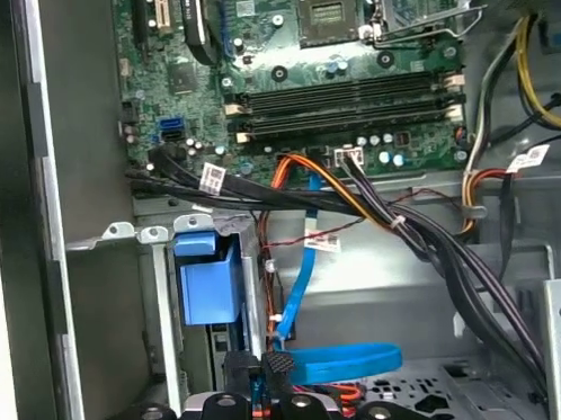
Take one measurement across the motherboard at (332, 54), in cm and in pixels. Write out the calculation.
Real size ≈ 24.8 cm
Edges: (117, 54), (462, 54)
Size in the image = 462 − 117 = 345 px
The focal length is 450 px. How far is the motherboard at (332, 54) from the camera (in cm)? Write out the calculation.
Distance = focal length × real size / size in the image = 450 × 24.8 / 345 = 32.3 cm
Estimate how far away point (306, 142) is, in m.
0.32
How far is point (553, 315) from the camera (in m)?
0.17
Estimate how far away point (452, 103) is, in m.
0.29
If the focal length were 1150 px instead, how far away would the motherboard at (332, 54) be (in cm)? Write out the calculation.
Distance = focal length × real size / size in the image = 1150 × 24.8 / 345 = 82.7 cm
